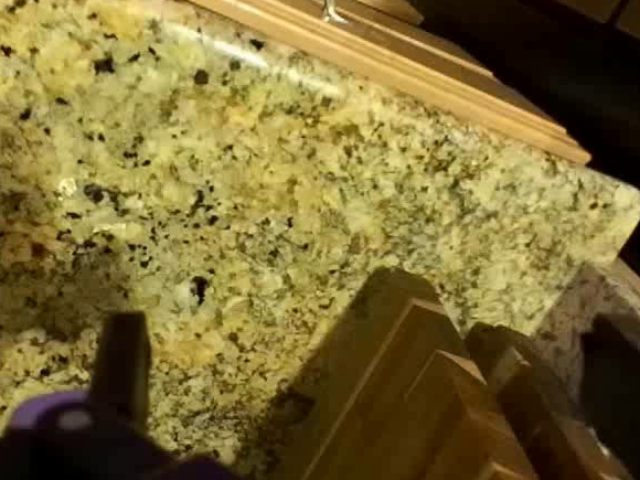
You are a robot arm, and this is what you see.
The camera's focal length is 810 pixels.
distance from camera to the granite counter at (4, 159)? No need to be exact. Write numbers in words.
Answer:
Four hundred eighty-five millimetres.
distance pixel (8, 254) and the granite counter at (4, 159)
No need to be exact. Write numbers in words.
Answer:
Sixty-seven millimetres.
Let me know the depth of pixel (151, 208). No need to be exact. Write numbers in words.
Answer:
Five hundred sixteen millimetres.
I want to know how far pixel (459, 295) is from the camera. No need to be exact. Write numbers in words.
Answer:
Five hundred eighty-three millimetres.
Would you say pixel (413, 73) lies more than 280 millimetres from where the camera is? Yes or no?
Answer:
Yes.
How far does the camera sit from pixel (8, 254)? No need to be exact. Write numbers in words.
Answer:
Five hundred fourteen millimetres.
